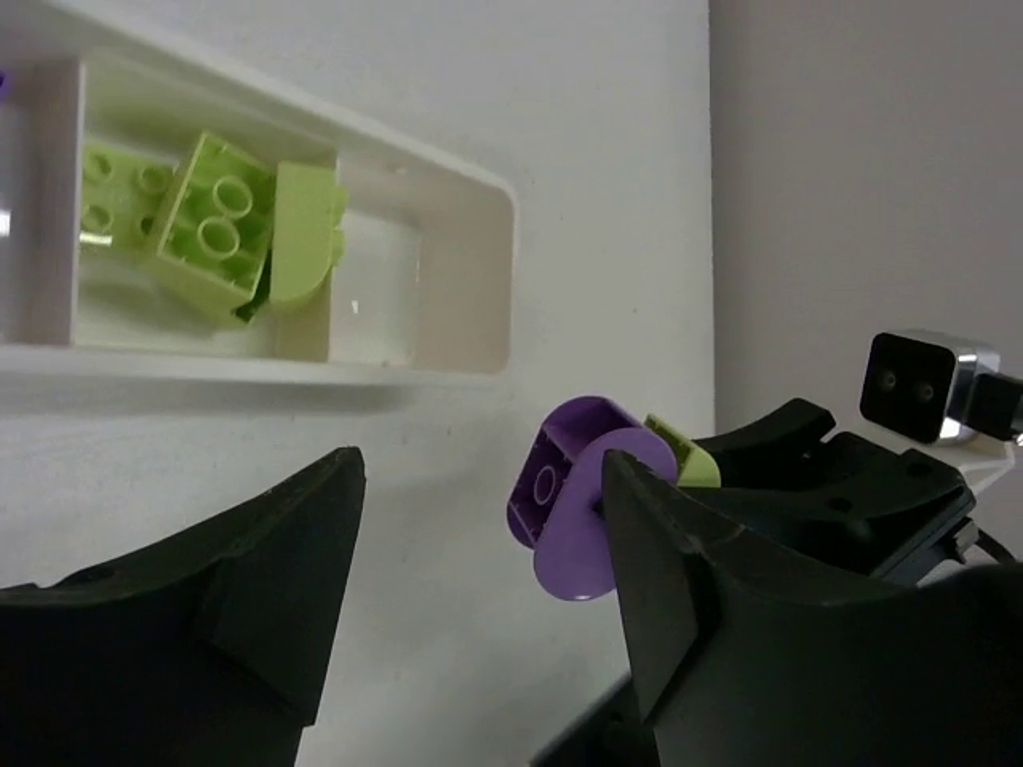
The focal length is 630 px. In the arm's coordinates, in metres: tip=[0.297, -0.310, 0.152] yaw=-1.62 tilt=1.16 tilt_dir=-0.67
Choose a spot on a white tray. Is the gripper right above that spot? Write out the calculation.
White tray: at (413, 310)
Where the gripper would land: (190, 424)
Error right in the picture ≈ 0.112 m
Error up in the picture ≈ 0.051 m
Picture right, in the arm's axes = (cos(yaw), sin(yaw)) = (cos(-1.62), sin(-1.62)) = (-0.049, -0.999)
Picture up, in the arm's axes = (-sin(yaw), cos(yaw)) = (0.999, -0.049)
Move = error right × picture right + error up × picture up = 0.112 × (-0.049, -0.999) + 0.051 × (0.999, -0.049) = (0.045, -0.114) m
Goal = tip + move = (0.297, -0.310) + (0.045, -0.114) = (0.342, -0.424) m
Distance to move = √(0.045² + (-0.114)²) = 0.123 m
Lined up (within 0.02 m)? 0.123 ≥ 0.02, so no
